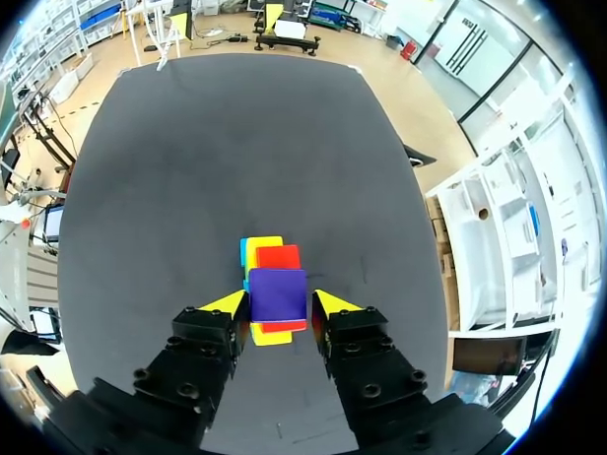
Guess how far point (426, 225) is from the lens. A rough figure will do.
0.35 m or so.

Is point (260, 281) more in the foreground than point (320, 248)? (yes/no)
yes

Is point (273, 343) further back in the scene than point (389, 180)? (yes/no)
no

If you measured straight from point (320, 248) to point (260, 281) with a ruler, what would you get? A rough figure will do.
That's roughly 0.17 m.

